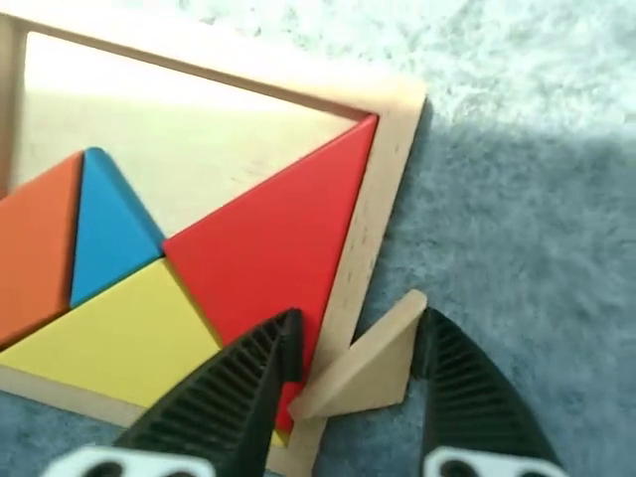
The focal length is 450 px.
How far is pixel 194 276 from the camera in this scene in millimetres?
129

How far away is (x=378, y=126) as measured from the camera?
0.115 meters

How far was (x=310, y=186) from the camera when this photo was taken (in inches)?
4.67

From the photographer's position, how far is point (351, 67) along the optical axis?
4.61 inches

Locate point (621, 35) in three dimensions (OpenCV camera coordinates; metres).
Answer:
(0.072, -0.050, 0.110)

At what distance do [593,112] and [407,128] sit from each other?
0.048 meters

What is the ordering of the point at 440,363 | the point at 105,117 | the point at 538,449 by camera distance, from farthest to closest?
the point at 105,117 > the point at 440,363 > the point at 538,449

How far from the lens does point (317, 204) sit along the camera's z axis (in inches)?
4.69

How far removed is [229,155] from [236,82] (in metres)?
0.019

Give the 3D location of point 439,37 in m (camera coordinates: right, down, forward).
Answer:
(0.028, -0.051, 0.114)

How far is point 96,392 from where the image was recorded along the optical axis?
0.139m

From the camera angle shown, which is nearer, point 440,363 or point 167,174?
point 440,363

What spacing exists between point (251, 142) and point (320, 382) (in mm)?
70

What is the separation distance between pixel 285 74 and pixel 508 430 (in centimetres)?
9.8

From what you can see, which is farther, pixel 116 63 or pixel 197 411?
pixel 116 63

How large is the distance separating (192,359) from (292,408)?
0.108 feet

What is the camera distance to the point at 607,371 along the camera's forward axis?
0.424 feet

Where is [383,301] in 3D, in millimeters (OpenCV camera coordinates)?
(16, 19, 132)

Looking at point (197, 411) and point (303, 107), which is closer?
point (197, 411)

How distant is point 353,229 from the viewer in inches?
4.68

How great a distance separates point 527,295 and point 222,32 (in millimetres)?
110

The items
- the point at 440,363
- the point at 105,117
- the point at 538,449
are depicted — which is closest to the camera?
the point at 538,449

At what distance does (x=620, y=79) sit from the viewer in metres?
0.112
